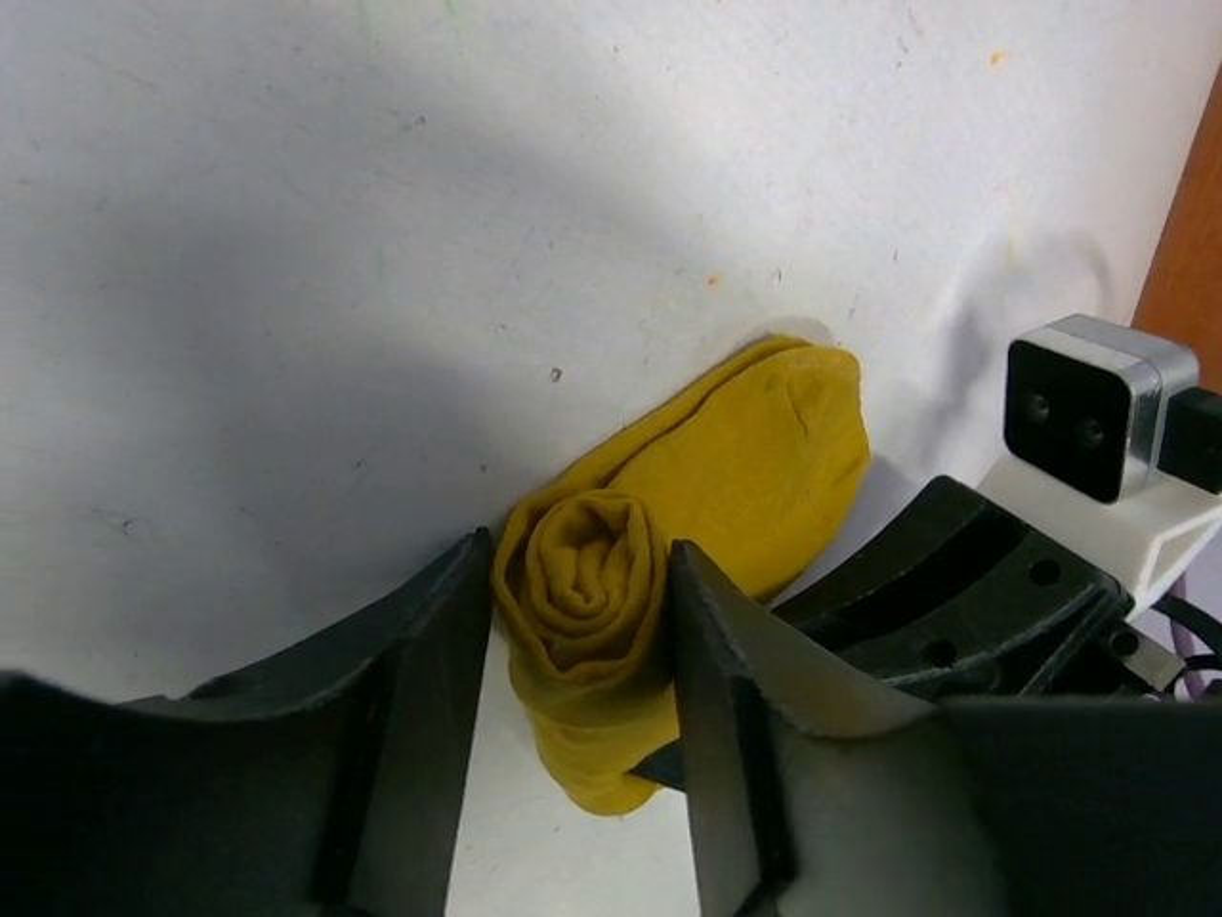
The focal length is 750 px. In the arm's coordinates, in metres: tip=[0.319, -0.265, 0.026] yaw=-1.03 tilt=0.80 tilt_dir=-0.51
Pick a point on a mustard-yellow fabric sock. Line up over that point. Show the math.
Mustard-yellow fabric sock: pixel (749, 463)
Going straight down, the gripper lands at: (578, 552)
Error right in the image ≈ 0.052 m
Error up in the image ≈ 0.001 m
Image right, in the arm's axes = (cos(yaw), sin(yaw)) = (cos(-1.03), sin(-1.03)) = (0.515, -0.857)
Image up, in the arm's axes = (-sin(yaw), cos(yaw)) = (0.857, 0.515)
Move = error right · image right + error up · image up = 0.052 · (0.515, -0.857) + 0.001 · (0.857, 0.515) = (0.028, -0.044) m
Goal = tip + move = (0.319, -0.265) + (0.028, -0.044) = (0.347, -0.309) m
Distance to move = √(0.028² + (-0.044)²) = 0.052 m
Already lined up (within 0.02 m)? 0.052 ≥ 0.02, so no
